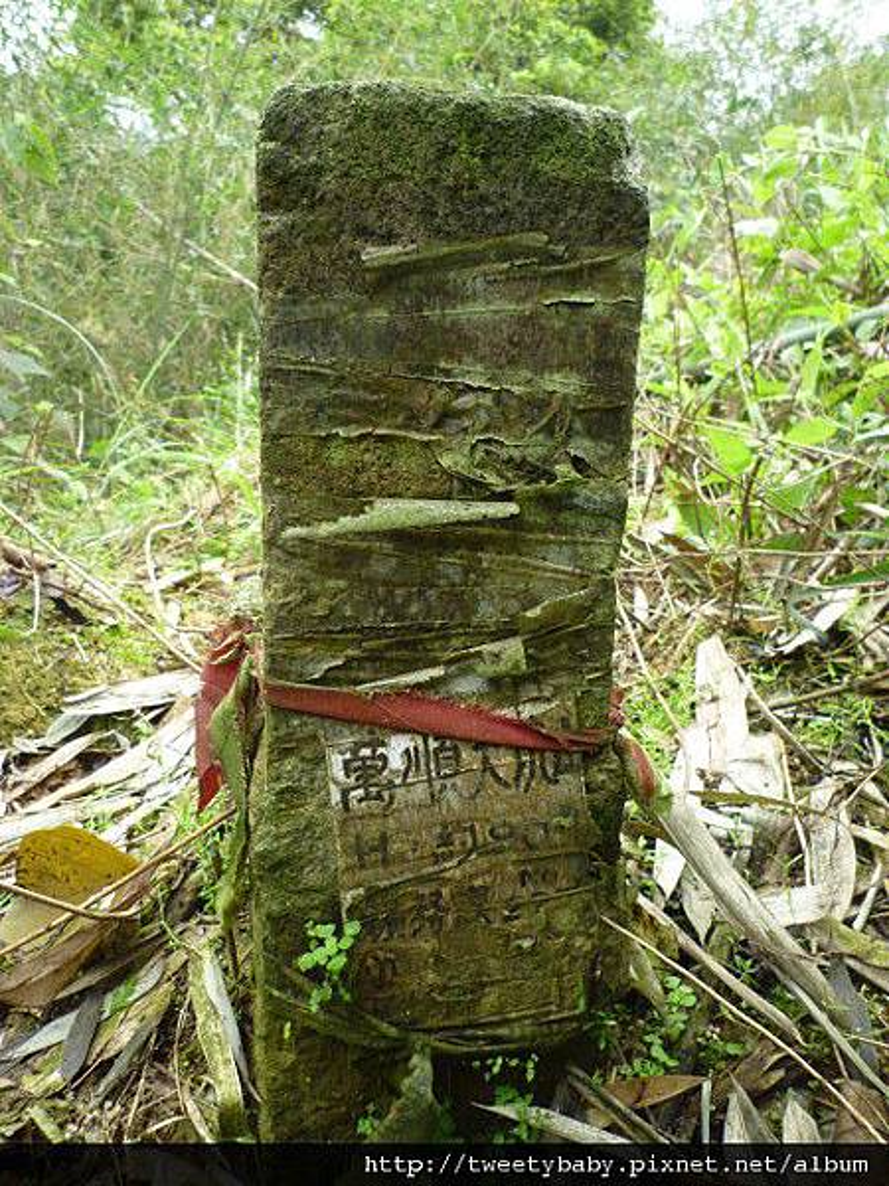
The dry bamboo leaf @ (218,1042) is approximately 0.7 in in width.
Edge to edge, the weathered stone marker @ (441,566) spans 5.1 in.
